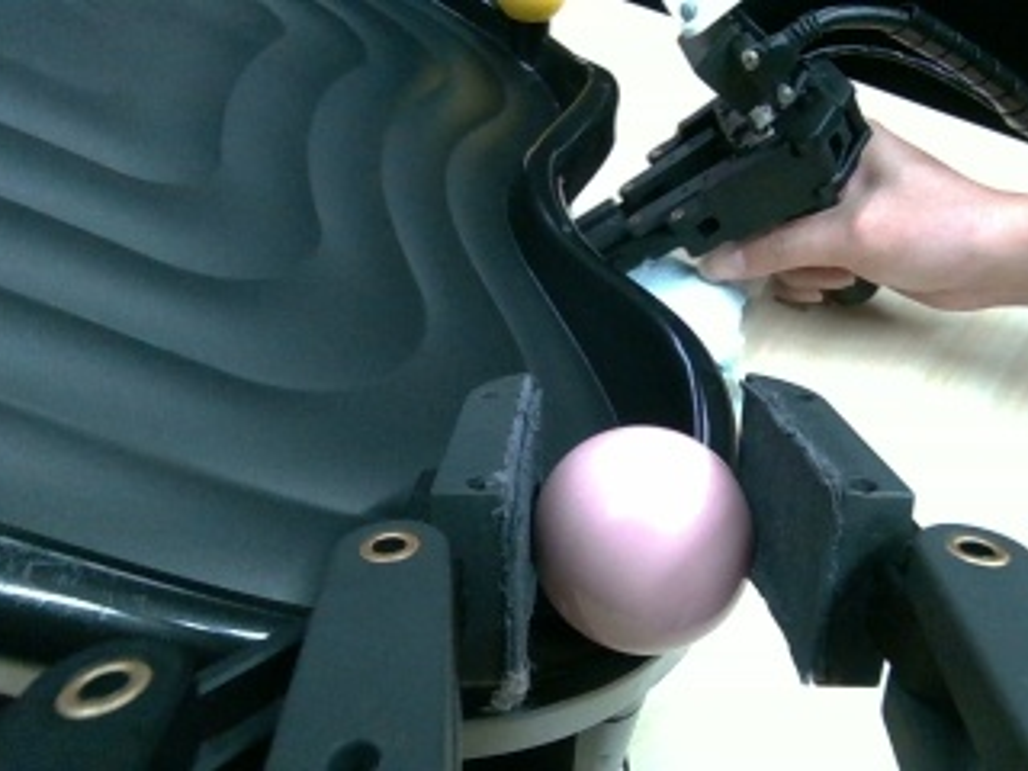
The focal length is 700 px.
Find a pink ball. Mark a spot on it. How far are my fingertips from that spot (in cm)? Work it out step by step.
Where the fingertips would meet: pixel (637, 432), depth ≈ 11.4 cm
Pink ball: pixel (644, 538), depth ≈ 8.8 cm
Ahead = object depth - fingertip depth = 8.8 - 11.4 = -2.6 cm
Right of the fingertips ≈ -0.1 cm
Down from the fingertips ≈ 1.2 cm
Straight-line distance = √(ahead² + right² + down²) = √((-2.6)² + (-0.1)² + 1.2²) = 2.9 cm
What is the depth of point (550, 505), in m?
0.094
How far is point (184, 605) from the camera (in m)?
0.080
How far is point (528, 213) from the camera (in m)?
0.204
